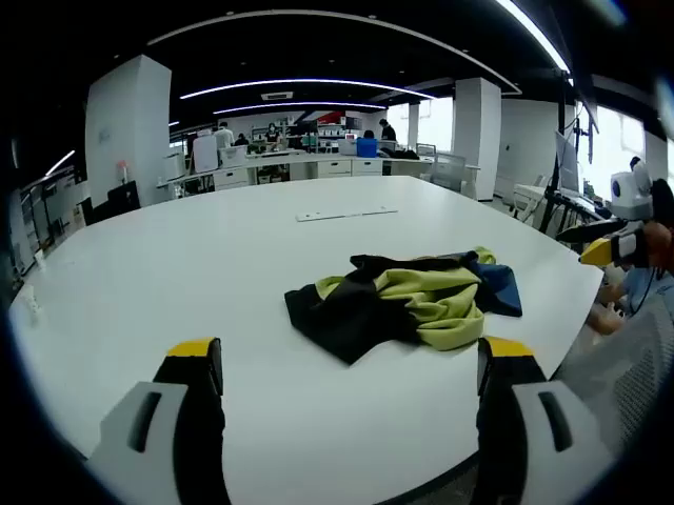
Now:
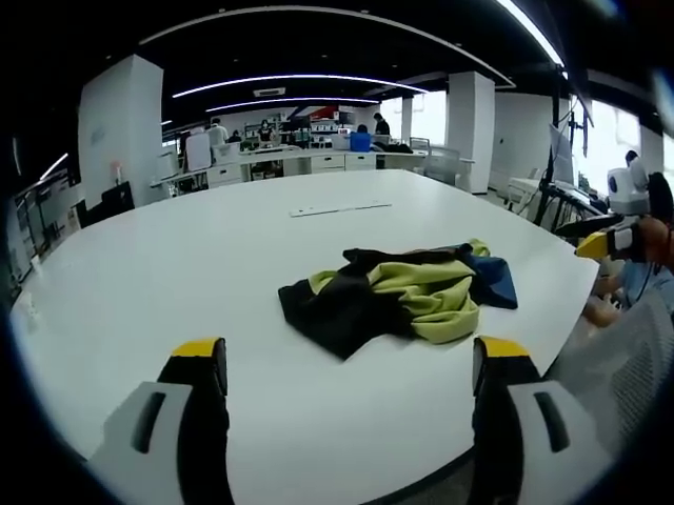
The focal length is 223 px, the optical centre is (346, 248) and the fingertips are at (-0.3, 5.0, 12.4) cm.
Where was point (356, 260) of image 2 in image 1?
[363, 266]
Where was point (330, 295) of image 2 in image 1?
[336, 300]
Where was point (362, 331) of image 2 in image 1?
[368, 337]
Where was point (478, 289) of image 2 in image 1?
[484, 297]
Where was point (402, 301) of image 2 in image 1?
[409, 307]
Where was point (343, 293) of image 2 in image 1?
[350, 298]
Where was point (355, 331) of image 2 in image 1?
[361, 337]
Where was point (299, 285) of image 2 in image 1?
[306, 290]
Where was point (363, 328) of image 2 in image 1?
[369, 334]
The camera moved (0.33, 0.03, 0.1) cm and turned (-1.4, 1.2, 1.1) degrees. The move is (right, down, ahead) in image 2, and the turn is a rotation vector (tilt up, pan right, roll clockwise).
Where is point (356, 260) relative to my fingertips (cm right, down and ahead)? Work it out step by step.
Match in image 1: (363, 266)
Lens distortion: small
Corrected for the turn = (363, 266) rotated by (1.4, -1.2, -1.1) degrees = (359, 260)
Shift in x = 359 - 356 = 3 px, too small to triangulate
Estimated depth ≈ 27.9 cm
Right of the camera = (x - centre x) * depth / focal length = (356 - 346) * 27.9 / 223 = 1.3 cm
Down from the camera = (y - centre y) * depth / focal length = (260 - 248) * 27.9 / 223 = 1.5 cm
From the fingertips = (right, down, depth) - fingertips = (1.3, 1.5, 27.9) - (-0.3, 5.0, 12.4) = (1.6, -3.5, 15.5) cm
Between the fingers? no
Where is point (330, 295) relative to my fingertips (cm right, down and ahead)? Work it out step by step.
Match in image 1: (336, 300)
Lens distortion: small
Corrected for the turn = (336, 300) rotated by (1.4, -1.2, -1.1) degrees = (332, 295)
Shift in x = 332 - 330 = 2 px, too small to triangulate
Estimated depth ≈ 24.2 cm
Right of the camera = (x - centre x) * depth / focal length = (330 - 346) * 24.2 / 223 = -1.7 cm
Down from the camera = (y - centre y) * depth / focal length = (295 - 248) * 24.2 / 223 = 5.1 cm
From the fingertips = (right, down, depth) - fingertips = (-1.7, 5.1, 24.2) - (-0.3, 5.0, 12.4) = (-1.4, 0.1, 11.8) cm
Between the fingers? no
